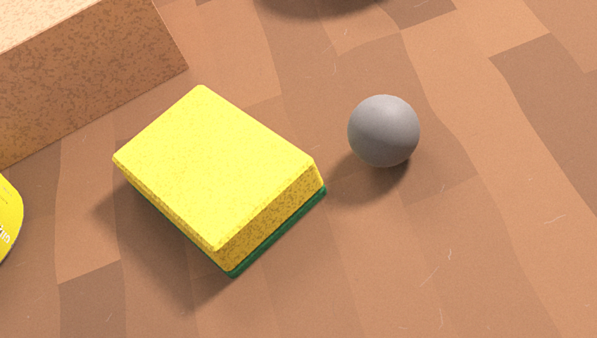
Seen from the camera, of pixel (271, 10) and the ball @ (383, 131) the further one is pixel (271, 10).
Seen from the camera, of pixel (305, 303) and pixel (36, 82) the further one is pixel (36, 82).
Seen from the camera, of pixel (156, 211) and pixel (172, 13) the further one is pixel (172, 13).
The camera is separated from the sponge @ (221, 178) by 0.36 m.
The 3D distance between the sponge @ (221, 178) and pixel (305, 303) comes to 0.08 m.
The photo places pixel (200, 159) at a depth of 0.38 m.
